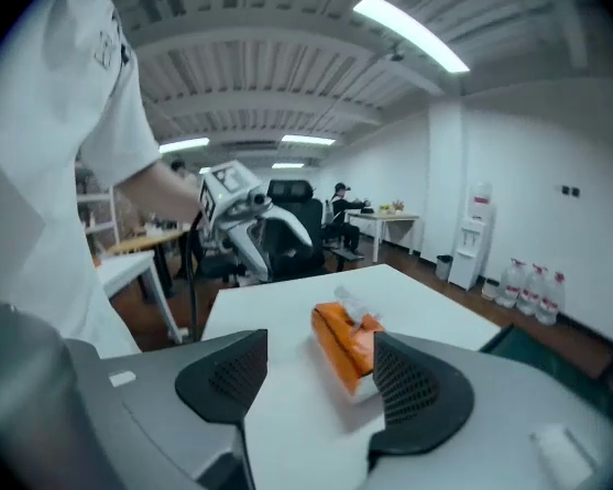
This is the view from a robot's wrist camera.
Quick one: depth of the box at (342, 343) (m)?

That's 0.202m.

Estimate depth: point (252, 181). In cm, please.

Point (252, 181) sits about 26.6cm away.

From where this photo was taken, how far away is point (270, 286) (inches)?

It's roughly 20.8in from the lens.

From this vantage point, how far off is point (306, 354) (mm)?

The camera is 272mm from point (306, 354).

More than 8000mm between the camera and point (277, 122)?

no

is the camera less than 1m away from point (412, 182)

no

